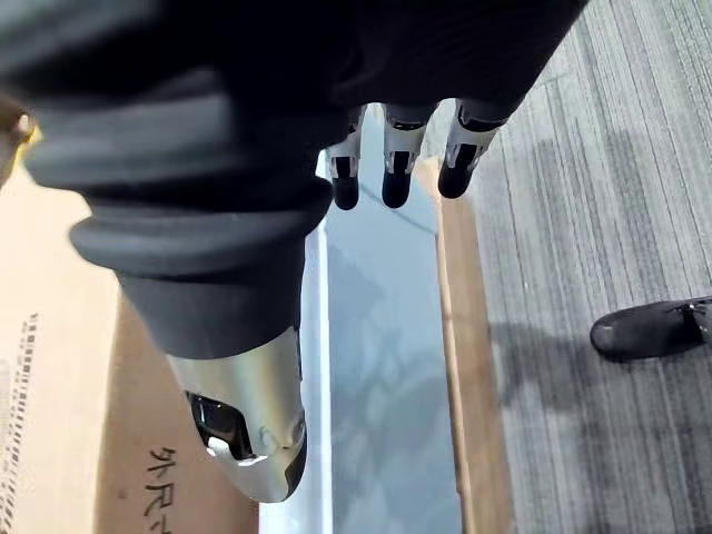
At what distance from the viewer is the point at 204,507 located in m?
0.13

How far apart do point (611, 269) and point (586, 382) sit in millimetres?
171

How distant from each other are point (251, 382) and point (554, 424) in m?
0.58

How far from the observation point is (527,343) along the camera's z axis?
54.4 centimetres

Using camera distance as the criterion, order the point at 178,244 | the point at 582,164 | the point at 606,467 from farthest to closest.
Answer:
the point at 582,164 → the point at 606,467 → the point at 178,244

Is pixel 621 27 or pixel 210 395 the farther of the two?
pixel 621 27

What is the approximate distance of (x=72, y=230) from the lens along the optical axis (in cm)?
6.0

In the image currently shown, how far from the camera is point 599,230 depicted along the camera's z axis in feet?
1.73

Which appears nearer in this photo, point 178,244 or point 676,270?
point 178,244

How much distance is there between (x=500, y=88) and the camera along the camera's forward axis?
0.285 feet

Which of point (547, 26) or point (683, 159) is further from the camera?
point (683, 159)

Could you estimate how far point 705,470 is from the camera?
0.41 metres

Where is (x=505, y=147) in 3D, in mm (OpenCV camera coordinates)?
(290, -241, 626)

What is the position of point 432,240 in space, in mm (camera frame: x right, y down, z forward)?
(109, -49, 438)

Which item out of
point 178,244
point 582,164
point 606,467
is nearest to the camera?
point 178,244

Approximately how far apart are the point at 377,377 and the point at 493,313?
0.41 metres

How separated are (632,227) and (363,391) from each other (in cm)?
52.2

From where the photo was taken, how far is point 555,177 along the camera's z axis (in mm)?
573

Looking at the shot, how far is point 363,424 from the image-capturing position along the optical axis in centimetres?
21.9

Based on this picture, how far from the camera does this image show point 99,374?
12.1 cm

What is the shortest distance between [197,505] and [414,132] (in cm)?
17.4

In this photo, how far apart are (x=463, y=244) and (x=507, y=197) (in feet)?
0.44

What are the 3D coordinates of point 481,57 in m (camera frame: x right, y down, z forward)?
(0.028, -0.047, 0.072)
